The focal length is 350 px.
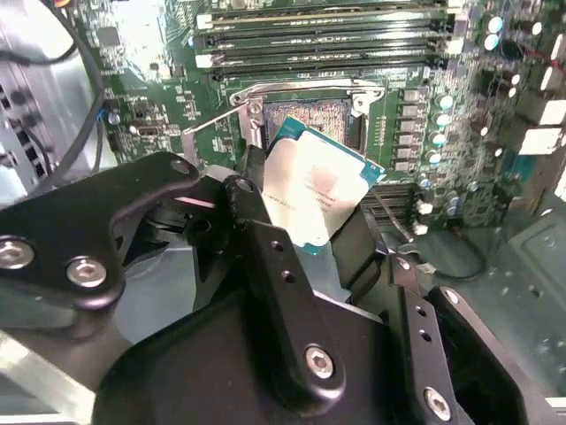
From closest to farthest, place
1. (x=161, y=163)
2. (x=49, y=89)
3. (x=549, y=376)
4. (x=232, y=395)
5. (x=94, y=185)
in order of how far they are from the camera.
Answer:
(x=232, y=395) → (x=94, y=185) → (x=161, y=163) → (x=549, y=376) → (x=49, y=89)

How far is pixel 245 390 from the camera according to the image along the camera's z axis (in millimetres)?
61

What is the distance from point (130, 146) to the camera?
0.843 feet

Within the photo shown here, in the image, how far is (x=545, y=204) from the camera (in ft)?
0.798

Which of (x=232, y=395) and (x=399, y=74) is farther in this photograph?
(x=399, y=74)

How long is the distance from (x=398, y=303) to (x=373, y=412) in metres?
0.034

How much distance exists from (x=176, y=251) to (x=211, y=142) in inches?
4.04

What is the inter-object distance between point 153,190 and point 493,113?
245 mm

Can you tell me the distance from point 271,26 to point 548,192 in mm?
217

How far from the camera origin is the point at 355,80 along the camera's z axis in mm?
228

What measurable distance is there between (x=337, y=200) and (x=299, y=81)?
116 millimetres

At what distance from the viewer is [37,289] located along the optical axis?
0.177 feet

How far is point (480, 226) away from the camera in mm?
298

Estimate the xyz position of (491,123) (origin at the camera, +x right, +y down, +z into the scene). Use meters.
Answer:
(0.149, -0.062, 0.246)

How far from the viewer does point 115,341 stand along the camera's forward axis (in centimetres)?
6.2

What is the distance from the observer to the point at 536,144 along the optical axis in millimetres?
225

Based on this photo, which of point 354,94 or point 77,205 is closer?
point 77,205

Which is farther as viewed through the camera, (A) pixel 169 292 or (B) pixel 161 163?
(A) pixel 169 292

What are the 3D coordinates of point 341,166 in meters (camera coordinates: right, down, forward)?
(0.023, -0.017, 0.137)

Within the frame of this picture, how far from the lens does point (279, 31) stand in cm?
21.3

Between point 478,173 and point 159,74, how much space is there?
9.61 inches

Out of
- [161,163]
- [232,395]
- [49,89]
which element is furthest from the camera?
[49,89]

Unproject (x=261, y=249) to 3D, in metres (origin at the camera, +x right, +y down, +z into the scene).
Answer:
(-0.005, 0.009, 0.083)
